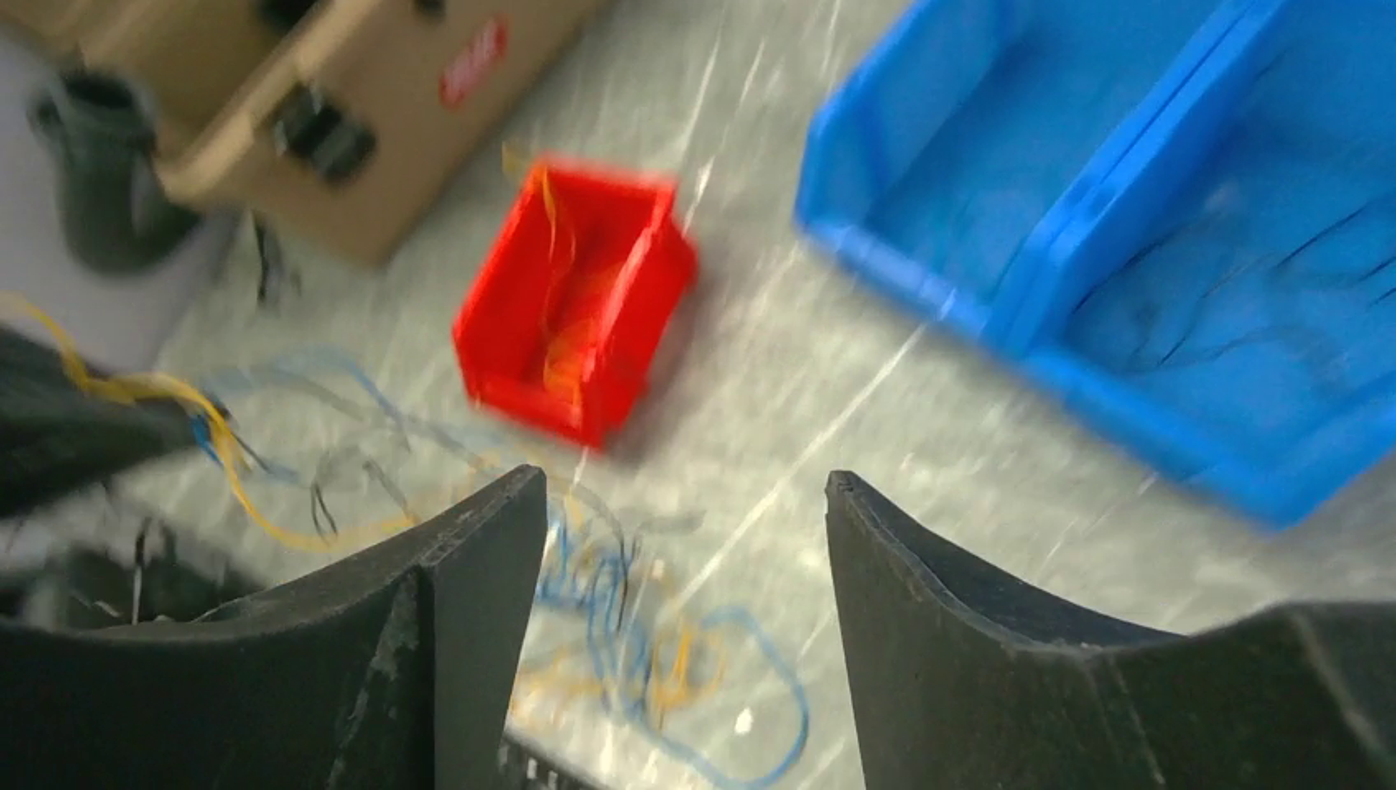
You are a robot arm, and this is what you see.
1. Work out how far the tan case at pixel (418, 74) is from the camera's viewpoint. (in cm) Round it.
56
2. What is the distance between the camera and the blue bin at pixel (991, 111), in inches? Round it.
19
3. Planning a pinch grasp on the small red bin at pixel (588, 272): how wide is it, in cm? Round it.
13
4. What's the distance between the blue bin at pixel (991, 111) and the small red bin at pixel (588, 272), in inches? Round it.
12
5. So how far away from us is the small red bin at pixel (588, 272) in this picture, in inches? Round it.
22
